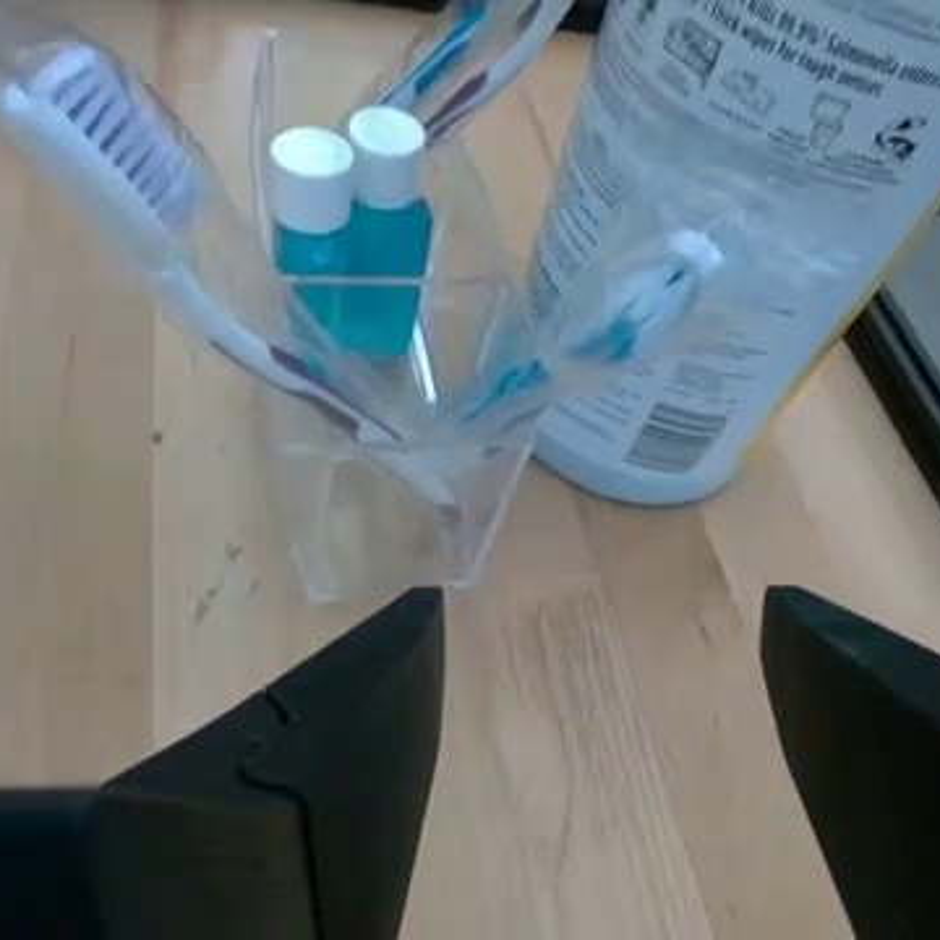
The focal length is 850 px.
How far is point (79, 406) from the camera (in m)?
0.275
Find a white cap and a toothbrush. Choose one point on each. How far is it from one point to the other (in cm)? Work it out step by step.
White cap: at (312, 155), depth ≈ 22.7 cm
Toothbrush: at (84, 118), depth ≈ 11.3 cm
Gap in the image plane ≈ 3.8 cm
Depth gap = 22.7 - 11.3 = 11.4 cm
Distance = √(gap in the image plane² + depth gap²) = √(3.8² + 11.4²) = 12.0 cm
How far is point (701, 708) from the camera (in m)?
0.266
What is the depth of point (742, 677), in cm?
27.6
